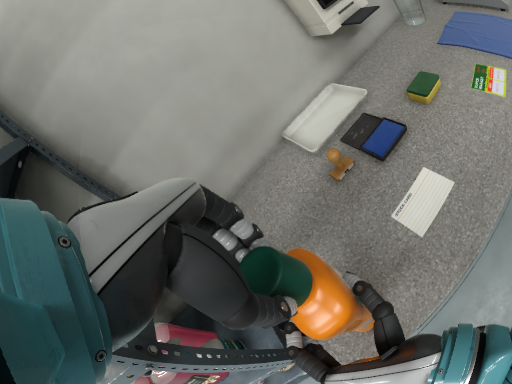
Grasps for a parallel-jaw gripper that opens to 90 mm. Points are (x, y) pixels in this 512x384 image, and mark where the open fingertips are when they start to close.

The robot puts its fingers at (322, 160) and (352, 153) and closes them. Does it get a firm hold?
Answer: Yes

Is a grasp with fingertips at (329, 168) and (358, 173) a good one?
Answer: No

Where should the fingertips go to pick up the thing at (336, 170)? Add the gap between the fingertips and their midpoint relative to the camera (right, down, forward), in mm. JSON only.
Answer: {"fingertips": [[327, 164], [345, 153]], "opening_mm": 48, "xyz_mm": [177, -73, 473]}

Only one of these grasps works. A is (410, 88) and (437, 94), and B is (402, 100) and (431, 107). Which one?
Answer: A

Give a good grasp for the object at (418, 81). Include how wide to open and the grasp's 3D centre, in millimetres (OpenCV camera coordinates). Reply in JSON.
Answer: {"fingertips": [[405, 94], [431, 105]], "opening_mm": 87, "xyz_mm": [406, -231, 431]}

